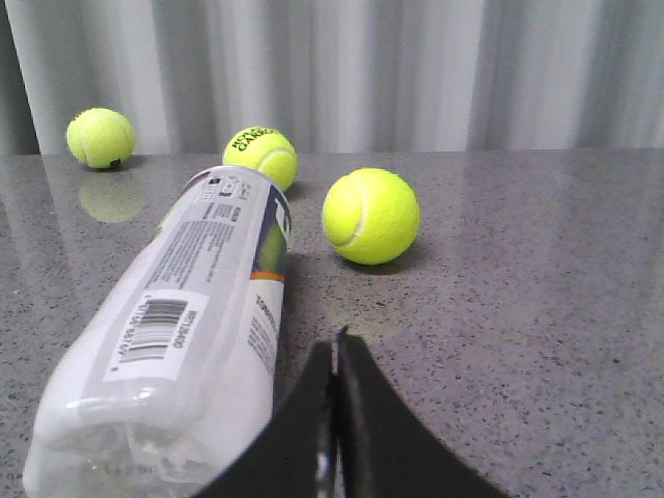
How far does the spot at <71, 294> sit from the spot at <148, 48>? In m, please. approx. 0.382 m
How far from the camera would you say the spot at <127, 23> is? In m, please. approx. 0.596 m
If you stretched a string from the spot at <561, 203> straight to the spot at <127, 23>, how long would it be? In m, please. approx. 0.512 m
Determine whether the spot at <623, 239> is positioned farther from the camera than the spot at <561, 203>. (Y/N) N
Would the spot at <193, 79> be more than 0.3 m from the camera in this shot? (Y/N) Y
how far away is the spot at <148, 48> from the camera in this shot
In m, please. approx. 0.604 m
What's the camera depth reading for the spot at <71, 294>? In m, please. approx. 0.327 m
Give the depth of the spot at <643, 107> relative to the camera. In m, please. approx. 0.649 m
